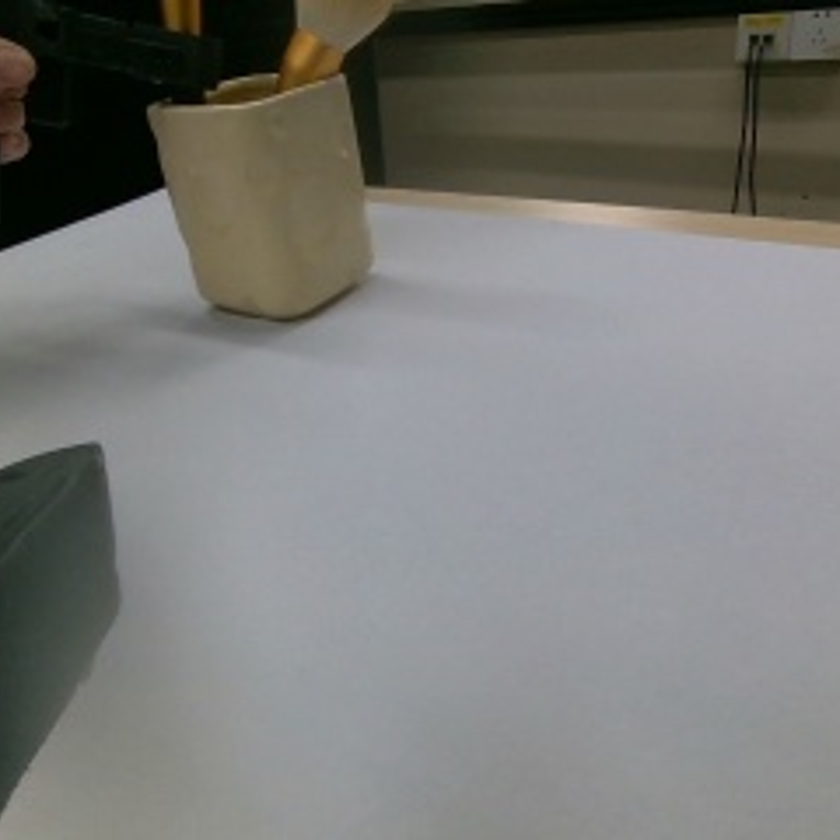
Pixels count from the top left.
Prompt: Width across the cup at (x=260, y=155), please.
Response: 3.8 inches, roughly.

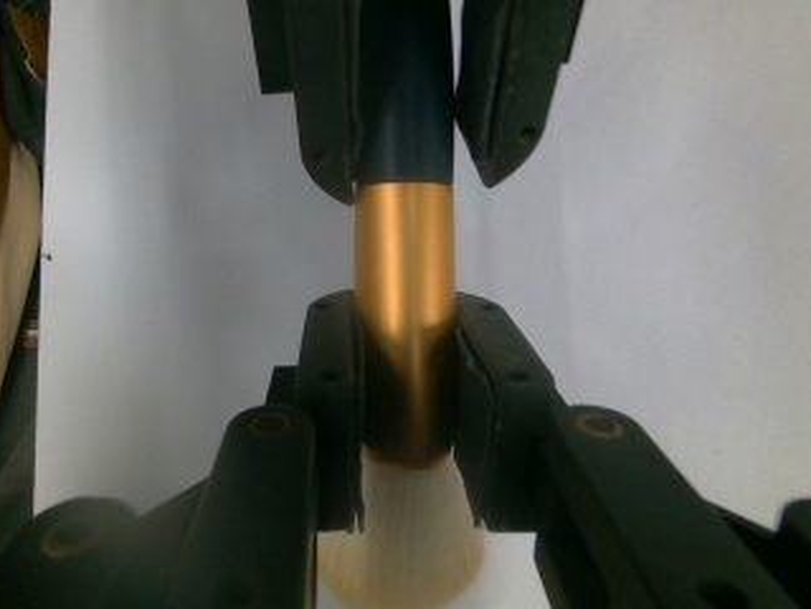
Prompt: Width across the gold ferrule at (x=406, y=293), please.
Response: 0.5 inches, roughly.

